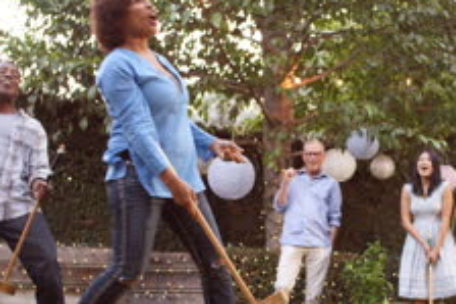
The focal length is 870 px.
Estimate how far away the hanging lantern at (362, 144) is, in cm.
850.0
